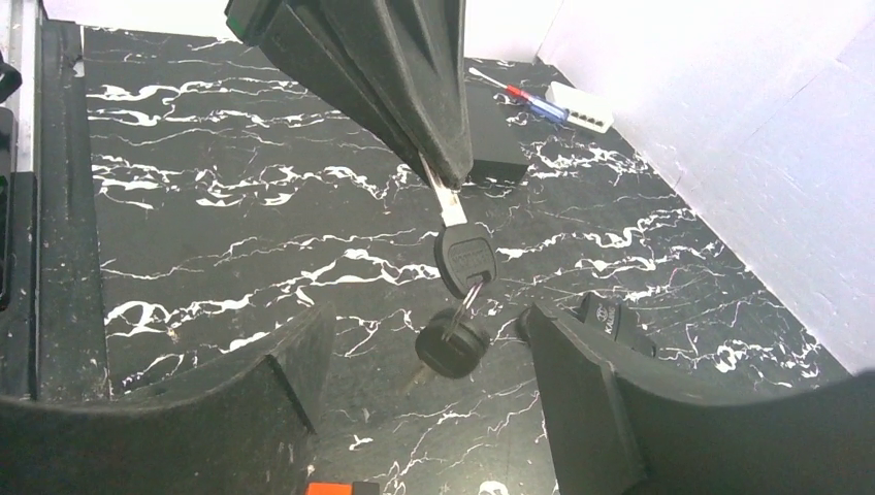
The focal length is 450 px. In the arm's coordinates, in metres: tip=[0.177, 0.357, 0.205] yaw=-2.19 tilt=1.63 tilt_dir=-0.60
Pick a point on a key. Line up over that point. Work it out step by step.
Key: at (466, 258)
Where the gripper would land: (414, 304)
Offset right in the image ≈ 0.010 m
Offset up in the image ≈ 0.005 m
Image right, in the arm's axes = (cos(yaw), sin(yaw)) = (cos(-2.19), sin(-2.19)) = (-0.580, -0.814)
Image up, in the arm's axes = (-sin(yaw), cos(yaw)) = (0.814, -0.580)
Move = offset right × image right + offset up × image up = 0.010 × (-0.580, -0.814) + 0.005 × (0.814, -0.580) = (-0.002, -0.011) m
Goal = tip + move = (0.177, 0.357) + (-0.002, -0.011) = (0.175, 0.346) m
Length of the move = √((-0.002)² + (-0.011)²) = 0.011 m
Already lined up (within 0.02 m)? 0.011 < 0.02, so yes
